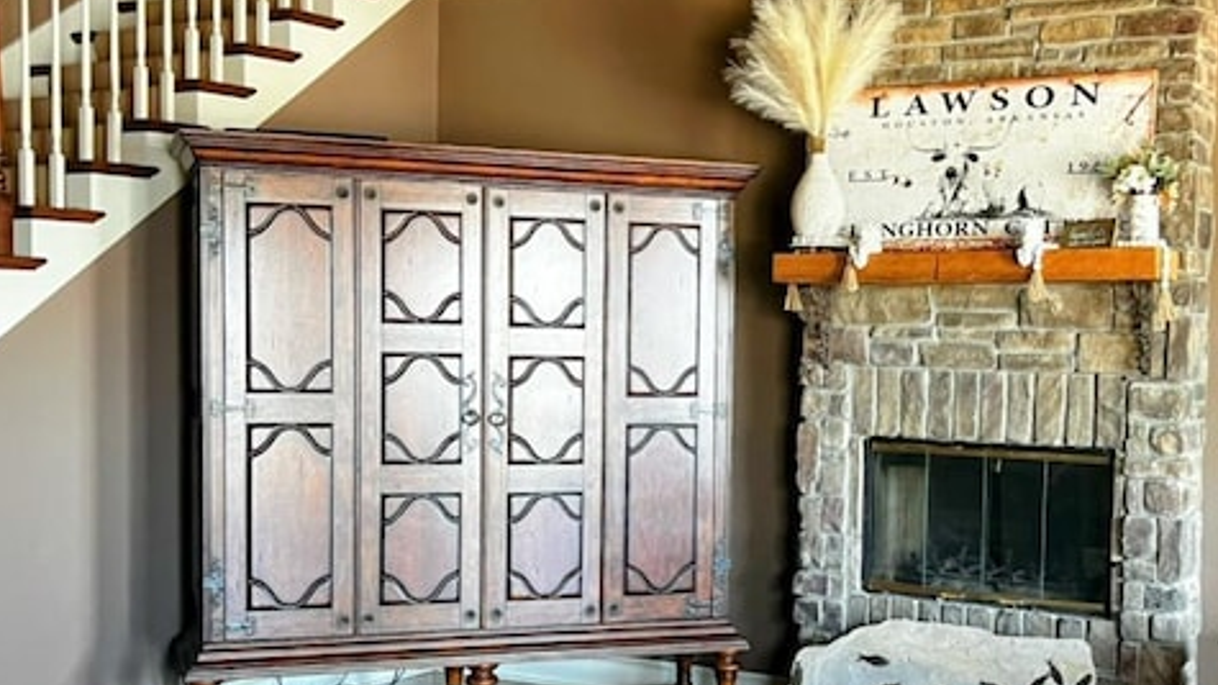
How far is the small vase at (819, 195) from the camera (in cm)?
549.4
